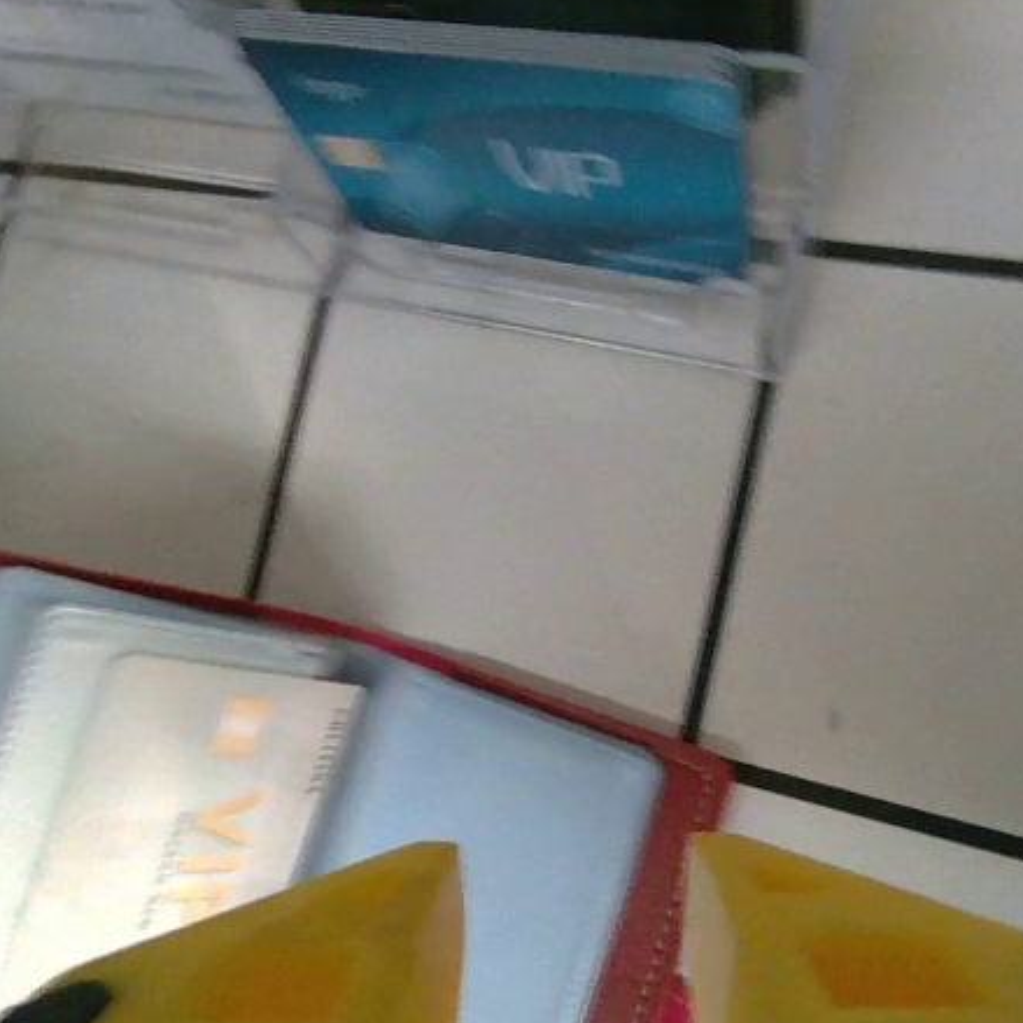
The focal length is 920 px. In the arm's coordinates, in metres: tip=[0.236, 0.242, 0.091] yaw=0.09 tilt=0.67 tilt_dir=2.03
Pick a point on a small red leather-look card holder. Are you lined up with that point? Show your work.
Small red leather-look card holder: at (695, 777)
Where the gripper would land if lowered vertically: (692, 799)
Gap right in the image ≈ 0.001 m
Gap up in the image ≈ 0.004 m
Image right, in the arm's axes = (cos(yaw), sin(yaw)) = (cos(0.09), sin(0.09)) = (0.996, 0.090)
Image up, in the arm's axes = (-sin(yaw), cos(yaw)) = (-0.090, 0.996)
Move = gap right × image right + gap up × image up = 0.001 × (0.996, 0.090) + 0.004 × (-0.090, 0.996) = (0.001, 0.004) m
New position = tip + move = (0.236, 0.242) + (0.001, 0.004) = (0.237, 0.246) m
Distance to move = √(0.001² + 0.004²) = 0.004 m
Lined up (within 0.02 m)? 0.004 < 0.02, so yes
